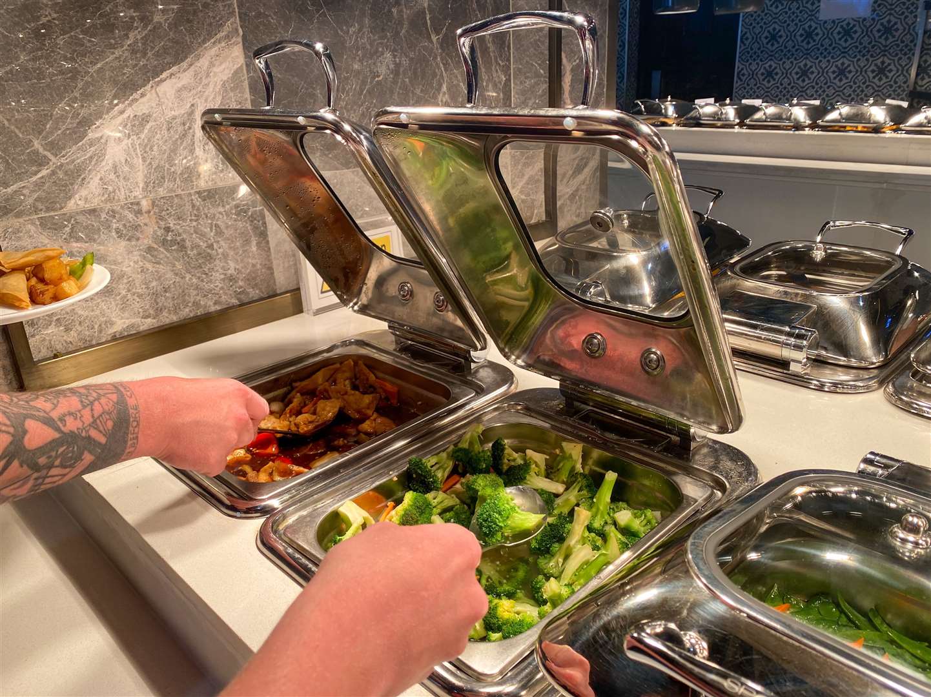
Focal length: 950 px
Ignore everything else; how wide is the steamed broccoli floret at [503, 518] (cm)? Just the number. 3.7
When you look at this photo, can you tell me which of the two, the metal serving spoon at [523, 505] or the food warmer base at [392, 364], is positioned farther away from the camera that took it? food warmer base
Compared to 60 cm, is the stainless steel chafing dish at [352, 278] wider? Answer yes or no. no
